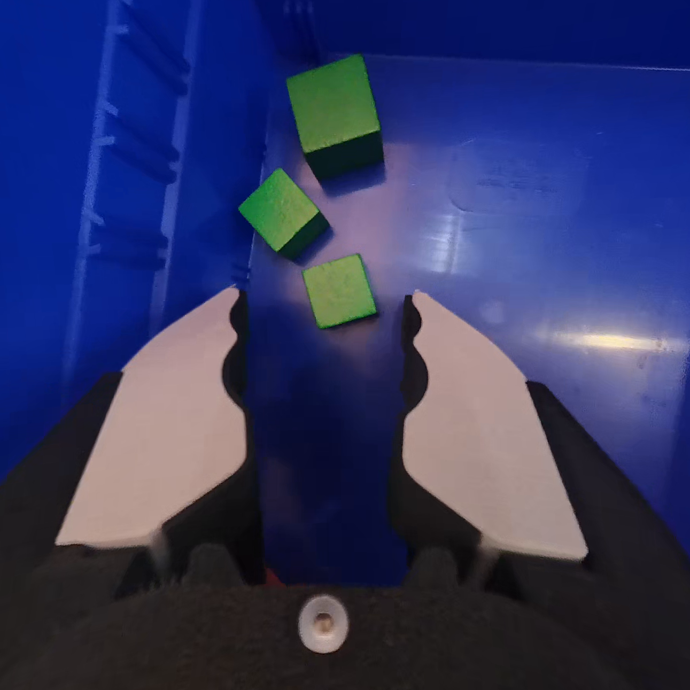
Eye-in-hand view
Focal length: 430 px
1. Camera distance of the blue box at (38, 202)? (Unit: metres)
0.077 metres.
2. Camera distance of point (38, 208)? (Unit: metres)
0.077 metres.
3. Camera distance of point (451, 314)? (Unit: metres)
0.114 metres.
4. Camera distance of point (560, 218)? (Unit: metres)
0.147 metres.
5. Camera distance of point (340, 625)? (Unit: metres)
0.052 metres.
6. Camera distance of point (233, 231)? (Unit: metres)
0.145 metres.
